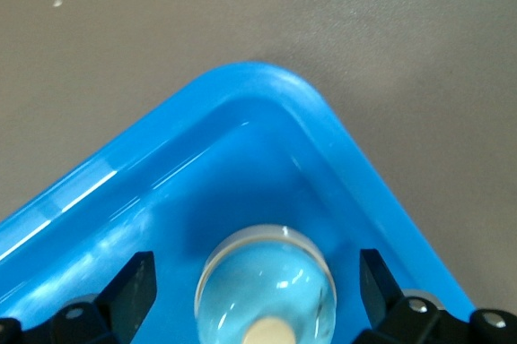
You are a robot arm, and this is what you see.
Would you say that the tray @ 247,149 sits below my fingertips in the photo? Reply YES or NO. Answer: NO
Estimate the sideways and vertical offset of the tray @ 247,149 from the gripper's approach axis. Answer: left: 5 millimetres / up: 51 millimetres
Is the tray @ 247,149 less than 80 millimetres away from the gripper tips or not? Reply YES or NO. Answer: YES
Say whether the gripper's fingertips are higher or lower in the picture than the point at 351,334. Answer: higher
